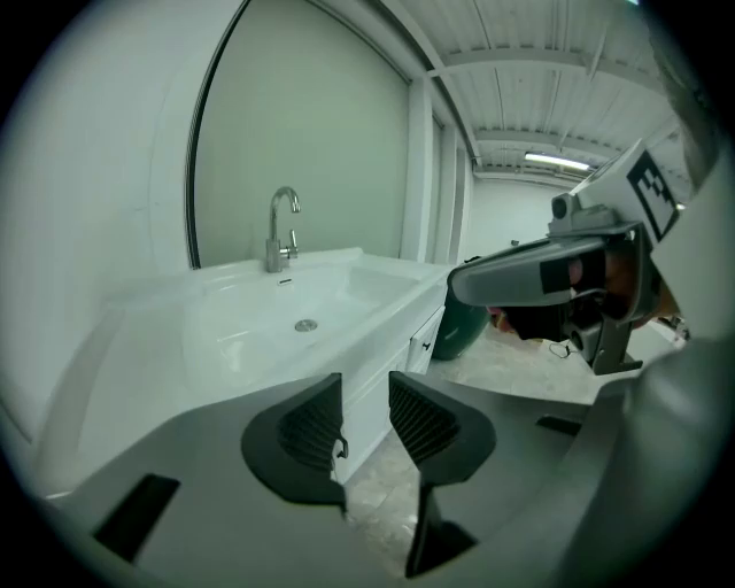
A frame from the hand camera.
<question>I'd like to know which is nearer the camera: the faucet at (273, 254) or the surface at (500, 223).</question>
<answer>the faucet at (273, 254)</answer>
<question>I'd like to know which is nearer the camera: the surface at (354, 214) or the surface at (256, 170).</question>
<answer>the surface at (256, 170)</answer>
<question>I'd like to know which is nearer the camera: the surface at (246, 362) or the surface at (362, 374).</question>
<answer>the surface at (362, 374)</answer>
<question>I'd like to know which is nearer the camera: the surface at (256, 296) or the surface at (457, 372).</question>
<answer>the surface at (256, 296)</answer>
